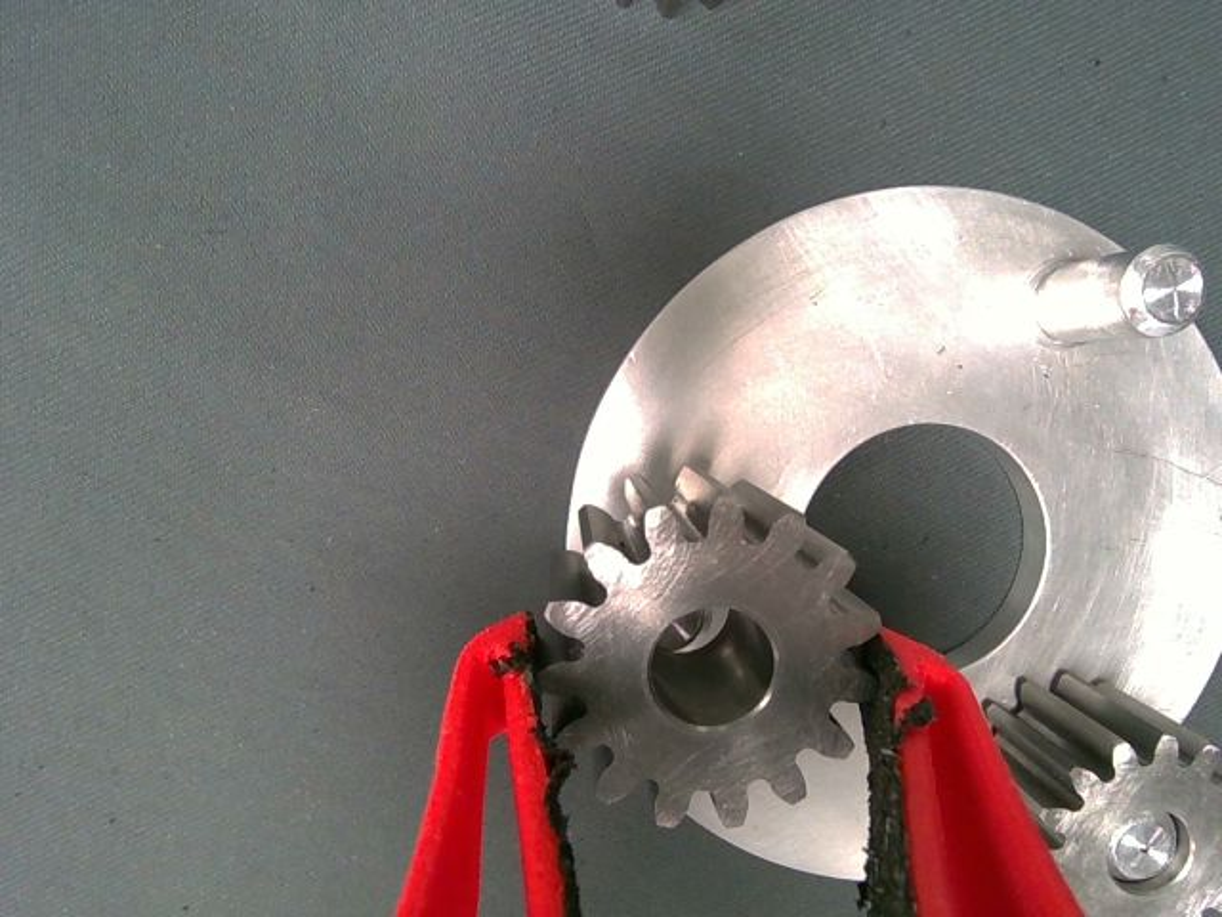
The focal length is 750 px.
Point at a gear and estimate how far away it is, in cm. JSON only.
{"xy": [711, 673], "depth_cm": 9.6}
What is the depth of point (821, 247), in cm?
13.1
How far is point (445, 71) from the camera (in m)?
0.129
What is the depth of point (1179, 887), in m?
0.124
